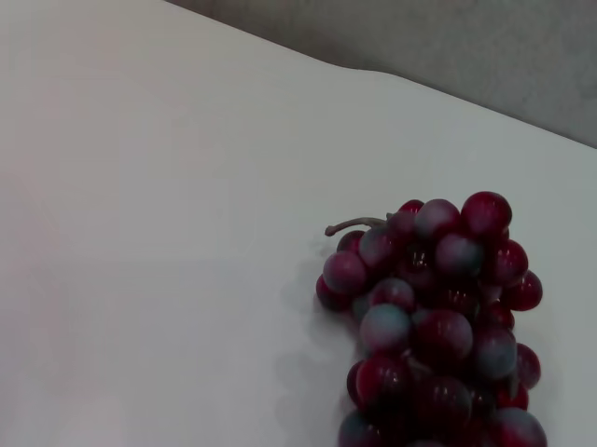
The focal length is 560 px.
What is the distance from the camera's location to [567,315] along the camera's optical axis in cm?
30.1

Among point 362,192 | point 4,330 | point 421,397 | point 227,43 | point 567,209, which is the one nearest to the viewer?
point 421,397

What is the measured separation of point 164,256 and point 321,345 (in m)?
0.083

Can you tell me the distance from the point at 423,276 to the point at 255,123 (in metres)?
0.182

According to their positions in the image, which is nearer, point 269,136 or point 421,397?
point 421,397

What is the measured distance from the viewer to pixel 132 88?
36.5 cm

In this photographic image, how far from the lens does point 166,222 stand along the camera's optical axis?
0.917 ft

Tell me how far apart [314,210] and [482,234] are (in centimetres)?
11.2

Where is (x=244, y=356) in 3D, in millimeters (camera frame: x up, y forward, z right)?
(-54, 232, -24)

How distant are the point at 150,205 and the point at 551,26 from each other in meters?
0.314

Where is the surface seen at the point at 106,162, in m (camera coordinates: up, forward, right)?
(0.033, 0.303, -0.105)

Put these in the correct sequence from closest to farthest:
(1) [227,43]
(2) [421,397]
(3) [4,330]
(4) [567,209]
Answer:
(2) [421,397] < (3) [4,330] < (4) [567,209] < (1) [227,43]

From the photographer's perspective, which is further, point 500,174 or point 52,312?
point 500,174

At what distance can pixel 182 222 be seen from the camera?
0.282 meters

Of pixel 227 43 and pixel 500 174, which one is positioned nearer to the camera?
pixel 500 174

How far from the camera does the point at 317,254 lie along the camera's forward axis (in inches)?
11.37

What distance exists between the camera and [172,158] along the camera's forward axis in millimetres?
319

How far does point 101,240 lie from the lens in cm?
26.0

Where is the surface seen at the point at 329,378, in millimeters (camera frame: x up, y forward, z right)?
(-64, 234, 10)

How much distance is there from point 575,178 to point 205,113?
0.867ft

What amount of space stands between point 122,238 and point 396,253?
0.126m

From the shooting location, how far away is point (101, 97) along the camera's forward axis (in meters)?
0.348

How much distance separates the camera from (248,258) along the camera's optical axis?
0.274 meters
